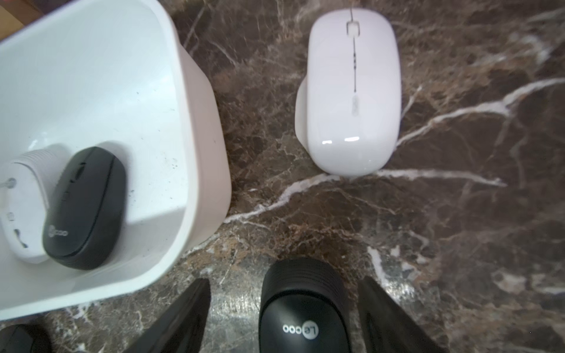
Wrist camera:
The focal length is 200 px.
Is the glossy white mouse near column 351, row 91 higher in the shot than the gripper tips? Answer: yes
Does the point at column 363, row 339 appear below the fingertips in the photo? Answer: yes
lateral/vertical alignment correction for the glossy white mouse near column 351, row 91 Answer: 4.1 centimetres to the right / 7.8 centimetres up
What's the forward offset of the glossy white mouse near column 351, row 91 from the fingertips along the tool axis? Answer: 6.4 centimetres
